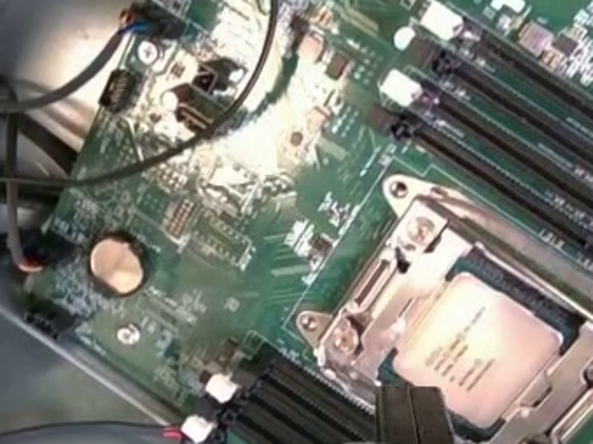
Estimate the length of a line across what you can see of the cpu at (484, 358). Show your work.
Real size ~ 3.9 cm
Edges: (425, 311), (524, 389)
Size in pixels = sqrt((524 - 425)**2 + (389 - 311)**2) = 126 px
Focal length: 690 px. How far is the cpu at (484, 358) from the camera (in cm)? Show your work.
Depth = focal length * real size / size in pixels = 690 * 3.9 / 126 = 21.4 cm
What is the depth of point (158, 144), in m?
0.223
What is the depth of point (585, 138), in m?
0.189
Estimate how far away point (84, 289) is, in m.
0.247
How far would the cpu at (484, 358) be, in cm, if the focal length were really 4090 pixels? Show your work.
Depth = focal length * real size / size in pixels = 4090 * 3.9 / 126 = 126.6 cm
